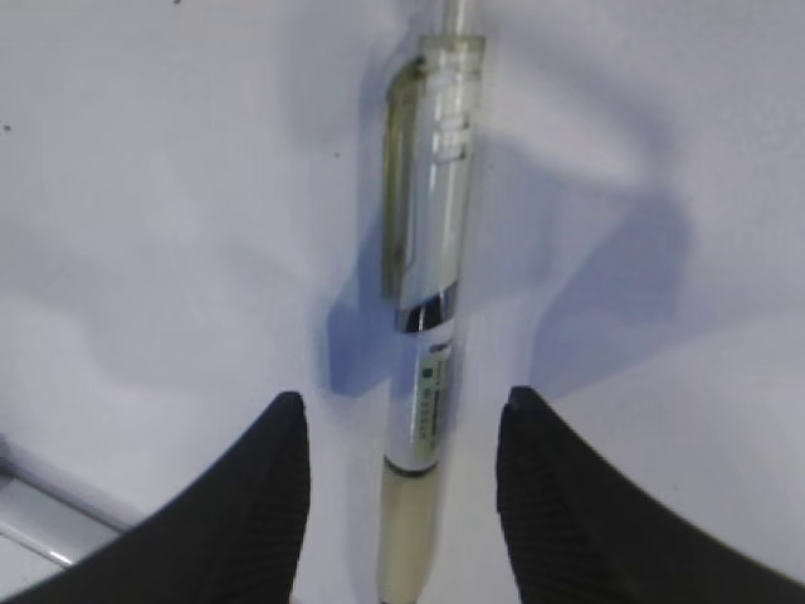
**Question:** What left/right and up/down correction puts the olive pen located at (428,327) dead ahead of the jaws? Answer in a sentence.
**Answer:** In the plane perpendicular to the gripper's axis, the tool must move to align with the olive pen located at (428,327) by 0.006 metres to the right and 0.017 metres up.

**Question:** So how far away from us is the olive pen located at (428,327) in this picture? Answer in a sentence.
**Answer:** Seen from the camera, the olive pen located at (428,327) lies at a depth of 0.116 metres.

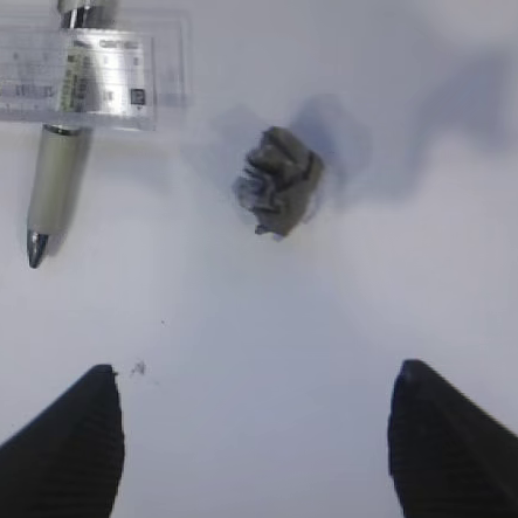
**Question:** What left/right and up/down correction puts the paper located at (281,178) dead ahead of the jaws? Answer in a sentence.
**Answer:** In the plane perpendicular to the gripper's axis, the tool must move to align with the paper by 0.010 metres to the right and 0.025 metres up.

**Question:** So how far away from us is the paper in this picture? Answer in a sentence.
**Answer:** Seen from the camera, the paper lies at a depth of 0.170 metres.

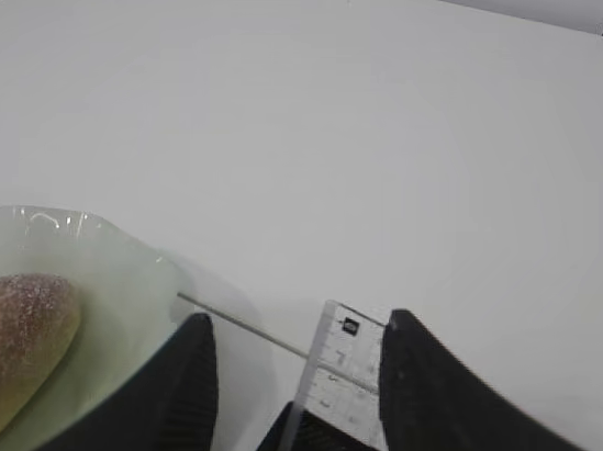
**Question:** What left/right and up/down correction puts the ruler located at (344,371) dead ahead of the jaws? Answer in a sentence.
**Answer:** In the plane perpendicular to the gripper's axis, the tool must move to align with the ruler located at (344,371) by 0.016 metres to the right and 0.044 metres down.

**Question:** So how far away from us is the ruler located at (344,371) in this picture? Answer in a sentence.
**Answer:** Seen from the camera, the ruler located at (344,371) lies at a depth of 0.172 metres.

